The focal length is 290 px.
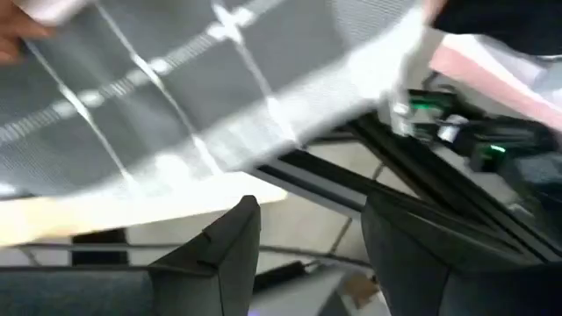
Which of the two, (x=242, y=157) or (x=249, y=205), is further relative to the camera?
(x=242, y=157)

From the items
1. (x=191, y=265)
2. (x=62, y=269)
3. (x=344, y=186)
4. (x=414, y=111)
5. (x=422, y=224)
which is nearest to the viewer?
(x=62, y=269)

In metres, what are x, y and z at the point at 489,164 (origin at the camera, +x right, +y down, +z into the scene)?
(0.262, 0.005, 0.359)

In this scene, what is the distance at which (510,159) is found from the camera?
1.102ft

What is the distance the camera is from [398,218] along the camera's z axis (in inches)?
3.24

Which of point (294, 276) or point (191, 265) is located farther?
point (294, 276)

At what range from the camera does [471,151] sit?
373 millimetres

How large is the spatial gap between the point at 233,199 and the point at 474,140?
328 millimetres

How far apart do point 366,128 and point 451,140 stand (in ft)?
0.782

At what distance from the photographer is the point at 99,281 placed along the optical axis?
0.035 meters

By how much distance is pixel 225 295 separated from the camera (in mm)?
63

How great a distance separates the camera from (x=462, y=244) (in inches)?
2.61

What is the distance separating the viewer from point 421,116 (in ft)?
1.396

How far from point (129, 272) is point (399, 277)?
0.224 feet

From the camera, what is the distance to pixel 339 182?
6.41 inches

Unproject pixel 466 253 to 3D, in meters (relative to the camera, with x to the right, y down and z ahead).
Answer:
(0.040, 0.020, 0.062)

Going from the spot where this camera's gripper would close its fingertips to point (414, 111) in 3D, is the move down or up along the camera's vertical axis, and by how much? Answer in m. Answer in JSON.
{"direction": "up", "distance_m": 0.094}

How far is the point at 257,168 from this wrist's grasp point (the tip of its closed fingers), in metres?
0.072

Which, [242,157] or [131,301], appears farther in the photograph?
[242,157]

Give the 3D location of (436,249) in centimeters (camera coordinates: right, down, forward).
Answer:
(3.5, 2.0, 6.4)

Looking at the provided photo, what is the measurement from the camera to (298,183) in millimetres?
170

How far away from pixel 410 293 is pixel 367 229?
2.8 cm

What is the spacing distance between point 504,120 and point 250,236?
41.2 centimetres

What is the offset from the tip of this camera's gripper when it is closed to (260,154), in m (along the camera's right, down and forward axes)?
(-0.025, -0.023, 0.070)

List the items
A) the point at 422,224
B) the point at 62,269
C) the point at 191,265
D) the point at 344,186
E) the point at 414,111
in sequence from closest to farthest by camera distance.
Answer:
the point at 62,269 → the point at 191,265 → the point at 422,224 → the point at 344,186 → the point at 414,111

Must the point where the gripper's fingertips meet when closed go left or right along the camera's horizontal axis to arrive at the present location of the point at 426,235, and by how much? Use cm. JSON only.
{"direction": "right", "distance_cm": 2.6}

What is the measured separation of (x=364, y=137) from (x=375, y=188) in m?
0.077
